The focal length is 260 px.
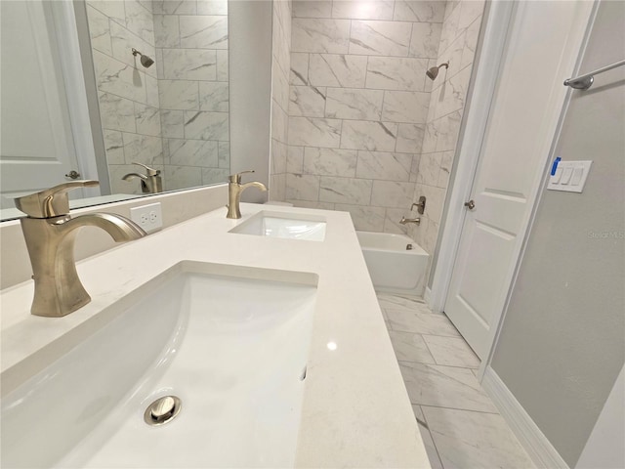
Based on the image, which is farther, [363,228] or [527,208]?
[363,228]

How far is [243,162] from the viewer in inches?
62.1

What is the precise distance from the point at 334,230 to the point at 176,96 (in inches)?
33.0

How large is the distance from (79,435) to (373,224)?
277cm

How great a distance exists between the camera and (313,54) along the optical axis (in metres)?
2.52

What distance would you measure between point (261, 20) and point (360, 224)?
1995mm

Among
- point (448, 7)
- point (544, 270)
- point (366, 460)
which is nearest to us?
point (366, 460)

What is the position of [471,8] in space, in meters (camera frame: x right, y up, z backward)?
(1.10, 1.57, -1.80)

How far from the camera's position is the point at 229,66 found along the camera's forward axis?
1329mm

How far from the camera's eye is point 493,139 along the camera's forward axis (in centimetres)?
156

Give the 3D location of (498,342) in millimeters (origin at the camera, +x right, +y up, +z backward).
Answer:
(914, -530, -1273)

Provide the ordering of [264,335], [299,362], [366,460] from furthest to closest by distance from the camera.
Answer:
1. [264,335]
2. [299,362]
3. [366,460]

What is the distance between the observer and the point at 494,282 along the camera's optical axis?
1.46m

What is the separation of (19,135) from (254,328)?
0.66 meters

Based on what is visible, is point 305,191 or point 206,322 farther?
point 305,191

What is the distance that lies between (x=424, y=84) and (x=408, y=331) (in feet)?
7.45

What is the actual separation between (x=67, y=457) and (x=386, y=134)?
9.43 feet

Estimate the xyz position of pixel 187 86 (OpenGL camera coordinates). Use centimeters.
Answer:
(-54, 63, -111)

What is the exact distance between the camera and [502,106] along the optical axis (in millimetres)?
1503

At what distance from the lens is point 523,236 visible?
1127 millimetres

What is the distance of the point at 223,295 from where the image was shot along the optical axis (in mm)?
605

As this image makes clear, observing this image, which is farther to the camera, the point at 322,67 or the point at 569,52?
the point at 322,67

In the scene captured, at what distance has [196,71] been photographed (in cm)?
116
